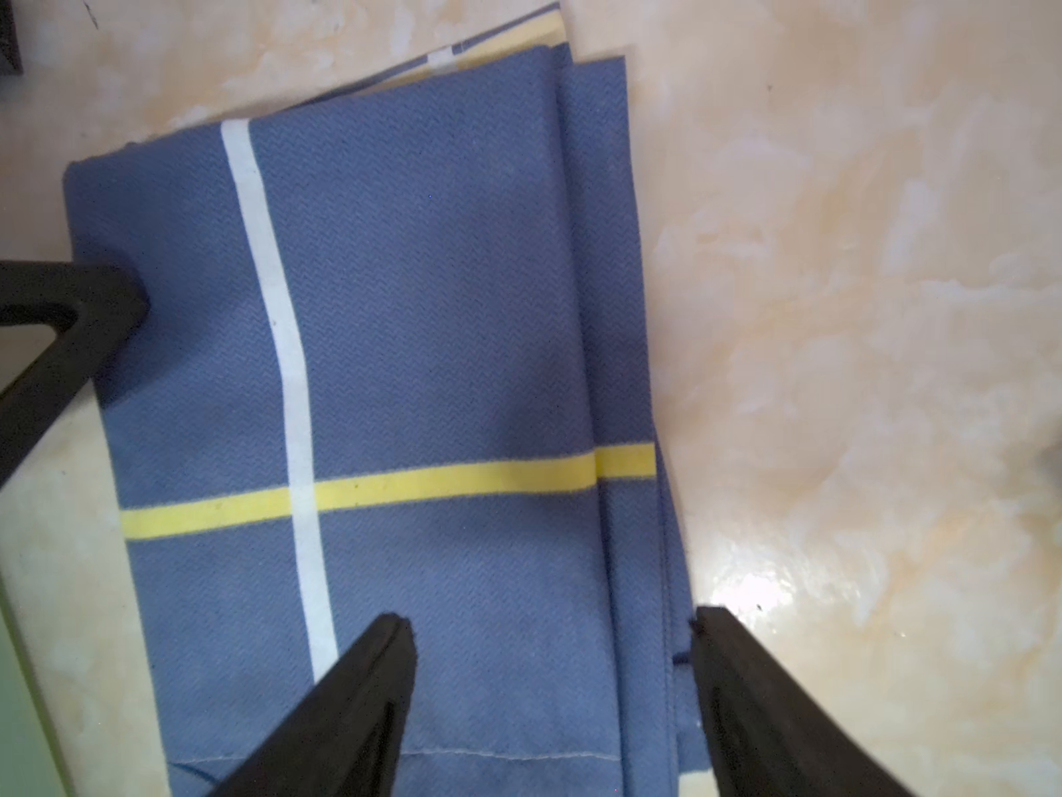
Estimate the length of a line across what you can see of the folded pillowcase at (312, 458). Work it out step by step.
True size ~ 17.1 cm
Endpoints: (114, 484), (652, 415)
Size in pixels = sqrt((652 - 114)**2 + (484 - 415)**2) = 542 px
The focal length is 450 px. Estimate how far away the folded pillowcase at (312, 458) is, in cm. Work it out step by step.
Distance from the camera = focal length * true size / size in pixels = 450 * 17.1 / 542 = 14.2 cm
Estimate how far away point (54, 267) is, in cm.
12.0
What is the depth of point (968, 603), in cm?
12.5
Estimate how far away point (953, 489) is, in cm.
12.4
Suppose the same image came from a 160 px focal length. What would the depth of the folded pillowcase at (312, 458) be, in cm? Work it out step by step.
Distance from the camera = focal length * true size / size in pixels = 160 * 17.1 / 542 = 5.0 cm
